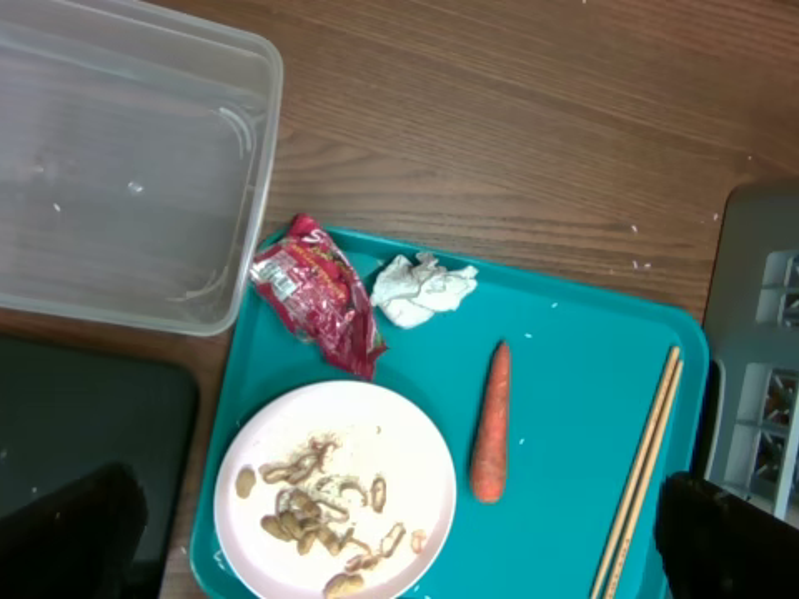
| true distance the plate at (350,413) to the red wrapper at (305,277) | 11 cm |
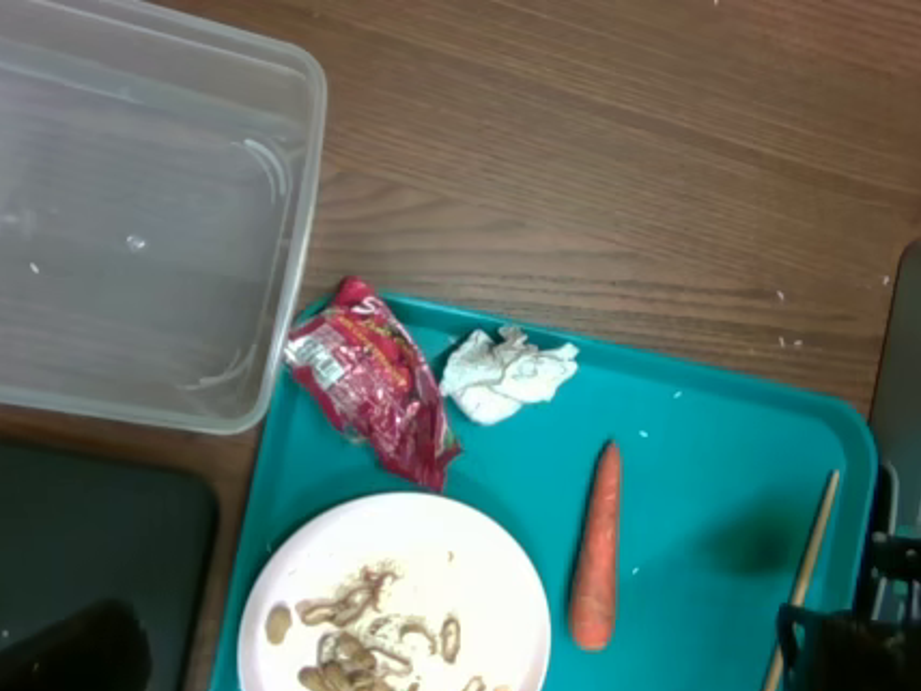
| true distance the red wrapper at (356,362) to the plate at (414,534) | 11 cm |
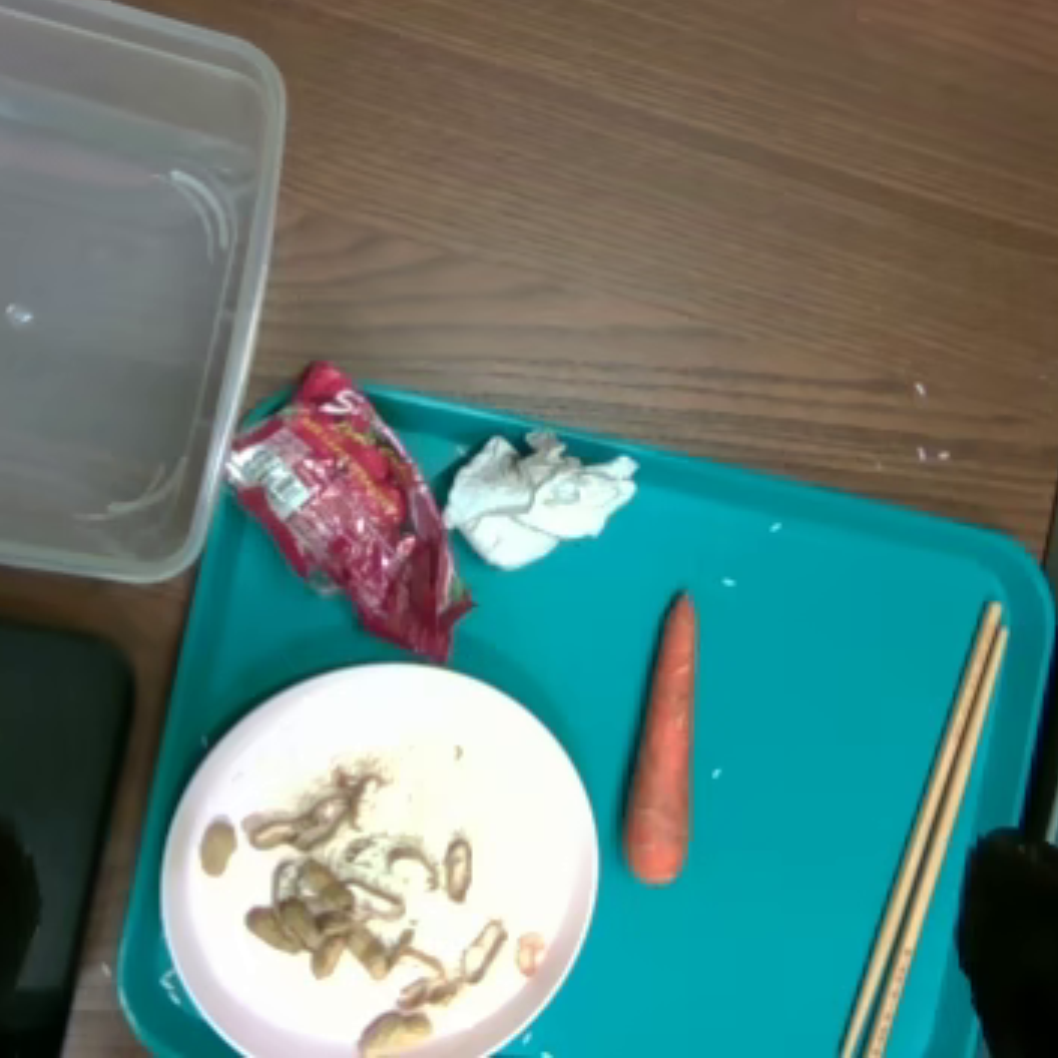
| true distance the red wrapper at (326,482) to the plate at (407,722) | 11 cm |
